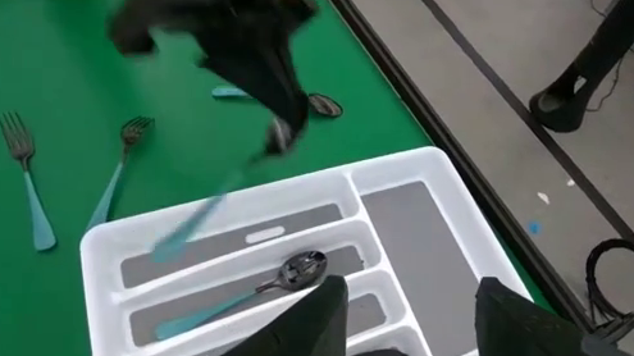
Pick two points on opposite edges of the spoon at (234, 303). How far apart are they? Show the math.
Physical size ≈ 17.0 cm
Endpoints: (162, 340), (326, 258)
Size in the image = √((326 - 162)² + (340 - 258)²) = 183 px
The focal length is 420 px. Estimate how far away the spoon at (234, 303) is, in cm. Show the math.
Distance = focal length · physical size / size in the image = 420 · 17.0 / 183 = 39.0 cm
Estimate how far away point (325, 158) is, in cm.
52.2
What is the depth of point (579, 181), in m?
1.781
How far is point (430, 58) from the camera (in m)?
2.013
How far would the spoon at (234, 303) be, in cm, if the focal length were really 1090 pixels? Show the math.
Distance = focal length · physical size / size in the image = 1090 · 17.0 / 183 = 101.3 cm
